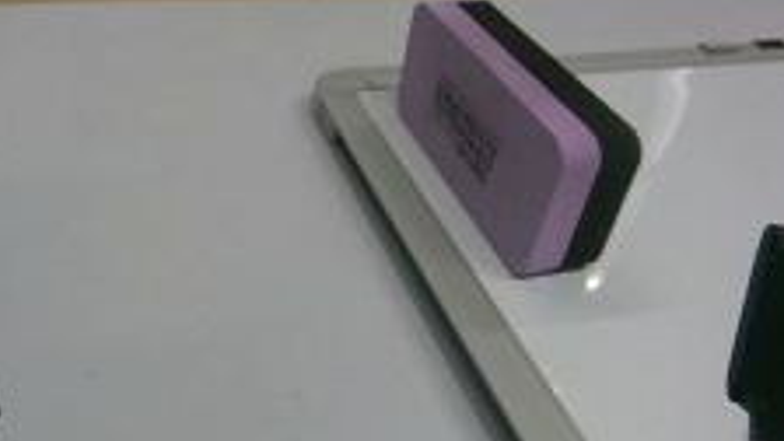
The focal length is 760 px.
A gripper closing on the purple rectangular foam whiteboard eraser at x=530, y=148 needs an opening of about 5 centimetres.
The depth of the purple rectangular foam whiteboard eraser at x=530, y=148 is 23 centimetres.
